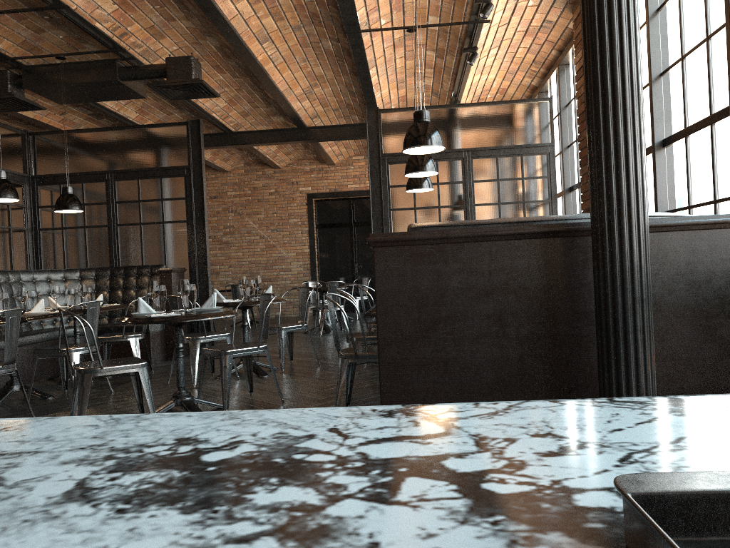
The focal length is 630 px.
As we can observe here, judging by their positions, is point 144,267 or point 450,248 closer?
point 450,248

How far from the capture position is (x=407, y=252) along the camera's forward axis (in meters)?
2.66

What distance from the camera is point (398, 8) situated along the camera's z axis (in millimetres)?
6493

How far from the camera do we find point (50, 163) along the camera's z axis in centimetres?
847

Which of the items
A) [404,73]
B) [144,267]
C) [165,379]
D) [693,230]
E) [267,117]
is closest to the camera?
[693,230]

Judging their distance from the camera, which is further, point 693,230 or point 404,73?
point 404,73

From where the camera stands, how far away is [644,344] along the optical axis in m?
2.29

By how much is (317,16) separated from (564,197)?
12.1 ft

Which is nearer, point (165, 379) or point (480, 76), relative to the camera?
point (165, 379)

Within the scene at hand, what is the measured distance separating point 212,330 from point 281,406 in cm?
380

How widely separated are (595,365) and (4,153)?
26.0ft

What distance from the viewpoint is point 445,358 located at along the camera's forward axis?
2.66 meters

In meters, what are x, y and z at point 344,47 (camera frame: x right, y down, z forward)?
(-0.23, -2.59, 7.23)

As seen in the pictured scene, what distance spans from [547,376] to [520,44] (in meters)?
6.28

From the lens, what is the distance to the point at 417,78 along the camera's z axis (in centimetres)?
902

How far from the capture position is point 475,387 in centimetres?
265

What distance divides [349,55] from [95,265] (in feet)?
14.2

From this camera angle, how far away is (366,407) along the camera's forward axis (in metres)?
0.47

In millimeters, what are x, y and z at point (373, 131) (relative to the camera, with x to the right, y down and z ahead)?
(106, -1845, 8200)

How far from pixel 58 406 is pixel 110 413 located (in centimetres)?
71

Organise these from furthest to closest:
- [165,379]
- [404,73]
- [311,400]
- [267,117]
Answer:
[267,117] > [404,73] > [165,379] > [311,400]

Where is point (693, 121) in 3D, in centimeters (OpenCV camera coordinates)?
(231, -107, 443)

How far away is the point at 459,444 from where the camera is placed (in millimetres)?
355
